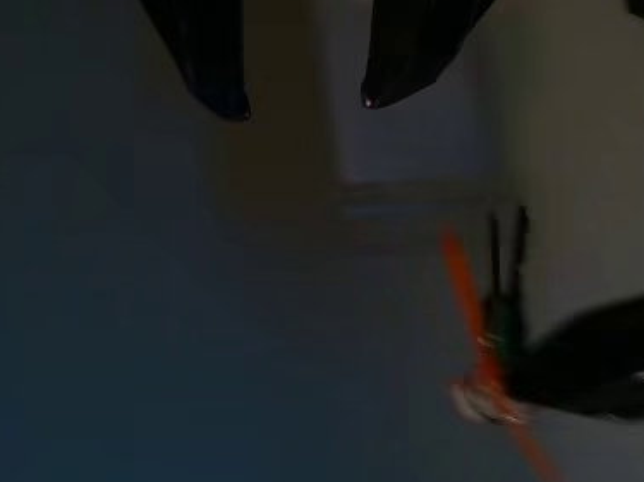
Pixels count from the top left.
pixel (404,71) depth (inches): 3.6
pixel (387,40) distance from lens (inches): 3.7
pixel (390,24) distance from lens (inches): 3.6
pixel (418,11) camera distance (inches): 3.2
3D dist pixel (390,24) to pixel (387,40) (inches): 0.1
